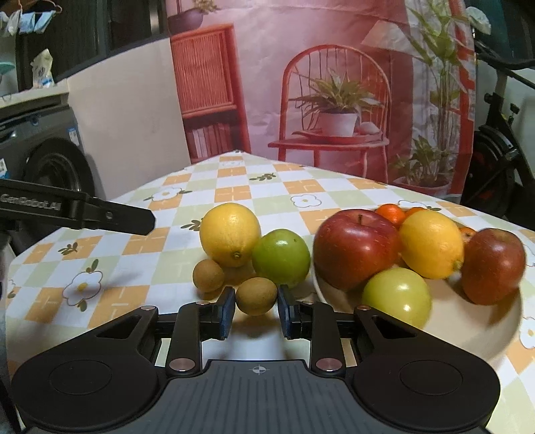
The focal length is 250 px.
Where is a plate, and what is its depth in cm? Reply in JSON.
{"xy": [452, 315], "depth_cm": 14.0}
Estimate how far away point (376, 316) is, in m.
0.08
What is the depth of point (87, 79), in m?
0.84
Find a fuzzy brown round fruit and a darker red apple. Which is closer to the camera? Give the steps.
Fuzzy brown round fruit: pixel (209, 276), depth ≈ 19.4 cm
Darker red apple: pixel (355, 244), depth ≈ 15.4 cm
Compare the depths: 15.4 < 19.4
Answer: darker red apple
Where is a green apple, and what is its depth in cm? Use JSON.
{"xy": [398, 291], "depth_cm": 12.6}
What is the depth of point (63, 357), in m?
0.05
